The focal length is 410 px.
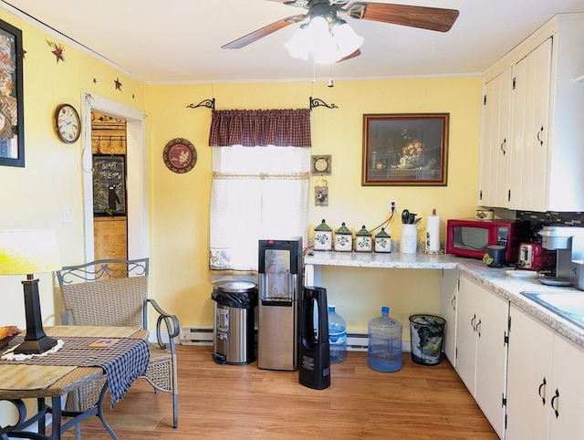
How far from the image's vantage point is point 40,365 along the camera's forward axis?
1.65 meters

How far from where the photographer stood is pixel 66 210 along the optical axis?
8.73 ft

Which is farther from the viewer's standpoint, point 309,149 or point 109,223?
point 109,223

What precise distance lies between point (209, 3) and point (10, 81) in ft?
3.75

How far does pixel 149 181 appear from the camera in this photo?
3.73 meters

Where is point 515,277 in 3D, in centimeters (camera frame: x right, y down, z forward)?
(135, 35, 247)

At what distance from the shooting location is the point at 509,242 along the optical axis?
2.86 metres

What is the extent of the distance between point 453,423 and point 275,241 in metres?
1.69

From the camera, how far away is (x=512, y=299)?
207cm

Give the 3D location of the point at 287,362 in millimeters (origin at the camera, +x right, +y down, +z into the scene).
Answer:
(-32, 1120, 3195)

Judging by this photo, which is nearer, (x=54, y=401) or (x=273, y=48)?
(x=54, y=401)

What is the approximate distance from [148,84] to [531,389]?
3626 mm

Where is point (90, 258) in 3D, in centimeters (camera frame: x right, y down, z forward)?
(-145, 28, 293)

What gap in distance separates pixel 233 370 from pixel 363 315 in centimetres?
123

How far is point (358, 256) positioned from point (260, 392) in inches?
49.8

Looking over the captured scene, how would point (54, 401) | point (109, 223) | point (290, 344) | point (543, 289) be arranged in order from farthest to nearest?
point (109, 223) > point (290, 344) > point (543, 289) > point (54, 401)

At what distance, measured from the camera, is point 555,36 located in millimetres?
2270

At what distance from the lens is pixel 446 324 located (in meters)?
3.32

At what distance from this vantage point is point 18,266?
1.66 meters

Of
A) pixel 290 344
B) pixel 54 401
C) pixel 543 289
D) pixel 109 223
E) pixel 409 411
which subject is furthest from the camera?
pixel 109 223

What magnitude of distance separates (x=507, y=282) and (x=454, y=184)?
133 cm

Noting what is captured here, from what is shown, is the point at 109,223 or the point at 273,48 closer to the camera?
the point at 273,48

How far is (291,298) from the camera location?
318 cm
